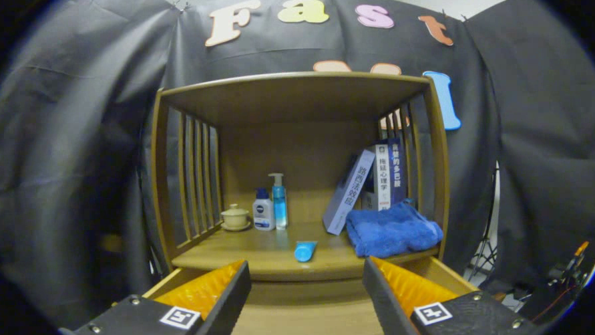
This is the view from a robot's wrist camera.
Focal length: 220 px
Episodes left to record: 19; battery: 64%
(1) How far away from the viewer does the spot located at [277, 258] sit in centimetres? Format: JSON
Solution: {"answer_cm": 39.6}
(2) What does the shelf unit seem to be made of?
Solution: It seems to be made of wood.
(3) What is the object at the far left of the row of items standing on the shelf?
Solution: It is a small cream-coloured cup or pot with a lid.
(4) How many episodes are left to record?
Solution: 19 episodes
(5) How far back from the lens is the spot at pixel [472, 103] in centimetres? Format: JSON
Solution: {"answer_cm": 70.5}
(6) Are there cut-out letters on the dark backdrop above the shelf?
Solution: Yes, there are.
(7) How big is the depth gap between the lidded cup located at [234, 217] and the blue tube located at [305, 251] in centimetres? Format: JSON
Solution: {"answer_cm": 20.3}
